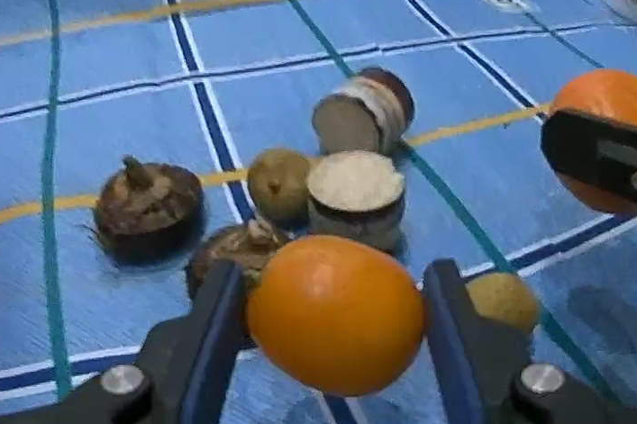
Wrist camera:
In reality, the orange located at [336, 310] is 3.7 cm wide.
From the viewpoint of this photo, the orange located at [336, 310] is 10.6 cm away.
